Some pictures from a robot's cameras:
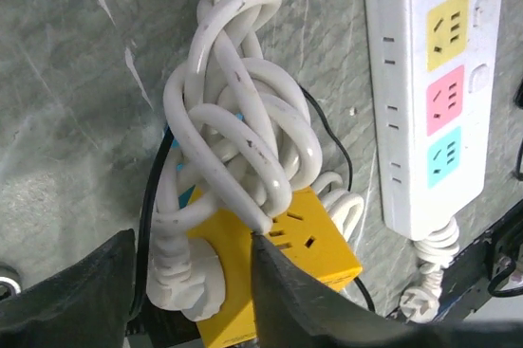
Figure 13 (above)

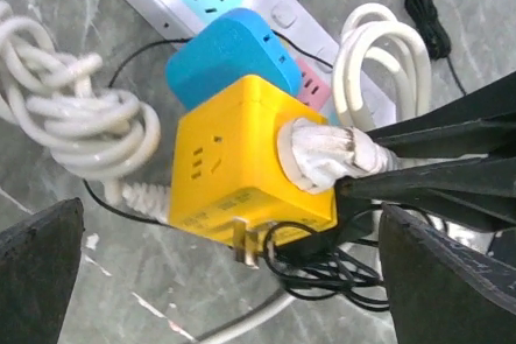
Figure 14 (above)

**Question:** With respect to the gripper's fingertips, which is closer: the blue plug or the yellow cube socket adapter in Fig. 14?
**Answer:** yellow cube socket adapter

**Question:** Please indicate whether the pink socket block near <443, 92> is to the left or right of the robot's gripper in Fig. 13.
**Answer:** right

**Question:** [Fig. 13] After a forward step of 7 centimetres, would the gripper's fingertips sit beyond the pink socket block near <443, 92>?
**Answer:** No.

